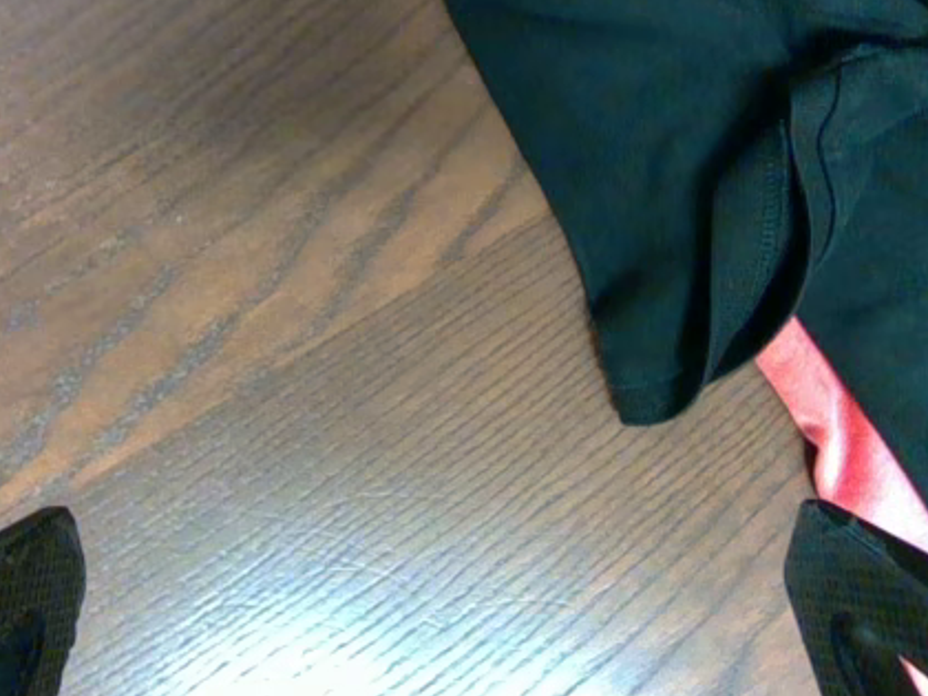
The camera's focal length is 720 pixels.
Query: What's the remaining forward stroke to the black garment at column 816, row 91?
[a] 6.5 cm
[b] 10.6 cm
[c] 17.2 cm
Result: c
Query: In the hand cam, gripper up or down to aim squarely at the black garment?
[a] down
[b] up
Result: b
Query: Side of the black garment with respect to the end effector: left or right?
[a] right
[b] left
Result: a
